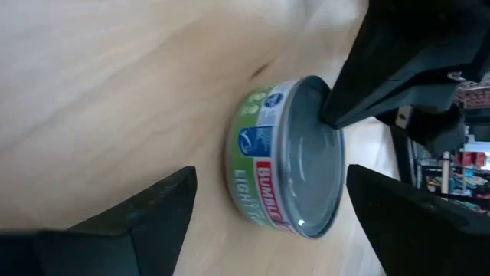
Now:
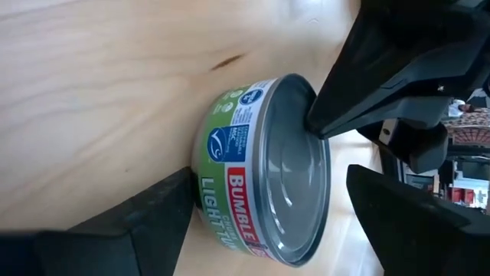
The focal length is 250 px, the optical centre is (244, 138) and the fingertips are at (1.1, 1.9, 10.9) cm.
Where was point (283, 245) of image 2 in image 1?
[304, 222]
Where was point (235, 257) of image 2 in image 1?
[263, 232]
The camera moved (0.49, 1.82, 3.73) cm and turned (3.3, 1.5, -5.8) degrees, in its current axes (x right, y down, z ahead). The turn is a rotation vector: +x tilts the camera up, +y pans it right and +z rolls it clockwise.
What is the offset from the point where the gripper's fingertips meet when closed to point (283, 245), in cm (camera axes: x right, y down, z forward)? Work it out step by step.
Match in image 1: (304, 222)
Lens distortion: small
With the camera's turn undone = (304, 222) rotated by (-3.3, -1.5, 5.8) degrees = (289, 243)
Disparity in x = 289 − 283 = 6 px, too small to triangulate
Depth ≈ 10.3 cm
Right of the camera = (x − centre x) × depth / focal length = (283 − 244) × 10.3 / 250 = 1.6 cm
Down from the camera = (y − centre y) × depth / focal length = (245 − 138) × 10.3 / 250 = 4.4 cm
Offset = (right, down, depth) − fingertips = (1.6, 4.4, 10.3) − (1.1, 1.9, 10.9) = (0.5, 2.5, -0.6) cm
Is that point where the fingertips would close? no
